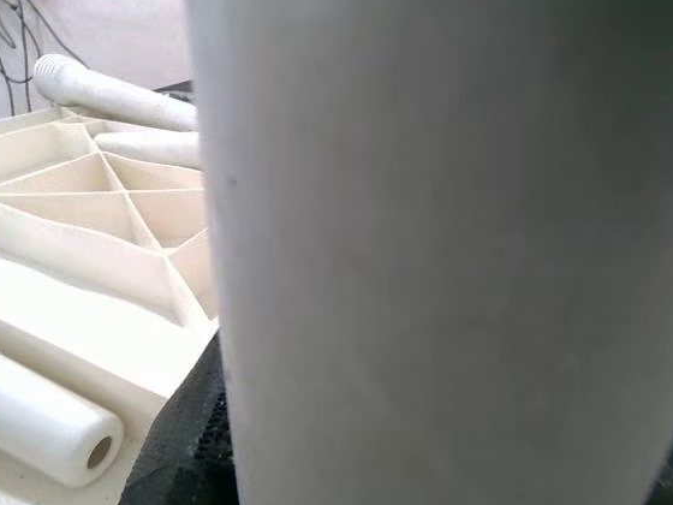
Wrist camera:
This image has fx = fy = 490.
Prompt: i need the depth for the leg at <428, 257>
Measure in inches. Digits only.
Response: 1.9

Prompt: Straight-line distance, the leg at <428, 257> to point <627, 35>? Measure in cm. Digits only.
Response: 2.6

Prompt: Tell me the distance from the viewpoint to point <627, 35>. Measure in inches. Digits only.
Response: 1.6

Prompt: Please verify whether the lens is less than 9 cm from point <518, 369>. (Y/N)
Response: Y

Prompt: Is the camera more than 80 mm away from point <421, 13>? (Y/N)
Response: N

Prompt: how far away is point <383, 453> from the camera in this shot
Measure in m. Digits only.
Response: 0.058

